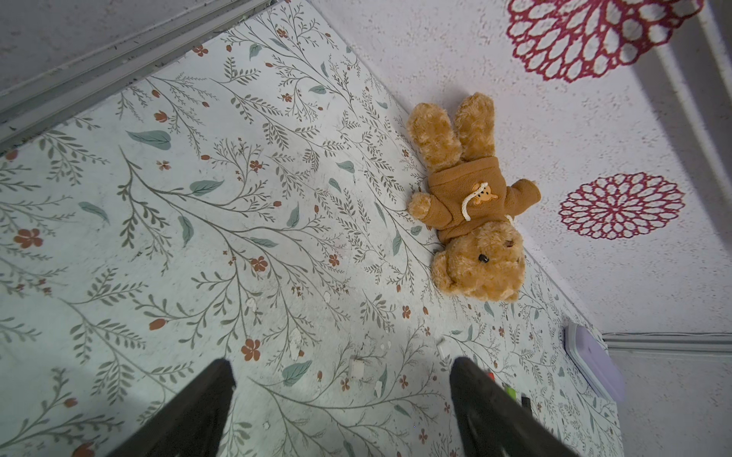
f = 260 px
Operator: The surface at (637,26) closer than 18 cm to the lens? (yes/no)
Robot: no
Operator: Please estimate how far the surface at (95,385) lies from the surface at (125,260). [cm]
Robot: 8.7
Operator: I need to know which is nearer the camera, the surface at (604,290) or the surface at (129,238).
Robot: surface at (129,238)
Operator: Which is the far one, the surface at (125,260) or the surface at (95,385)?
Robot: surface at (125,260)
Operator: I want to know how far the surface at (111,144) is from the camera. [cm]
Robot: 23.4
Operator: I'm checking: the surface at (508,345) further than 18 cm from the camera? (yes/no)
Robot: yes
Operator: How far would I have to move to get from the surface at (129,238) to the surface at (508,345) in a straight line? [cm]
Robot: 55.6
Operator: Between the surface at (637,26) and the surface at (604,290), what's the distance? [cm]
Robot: 59.6
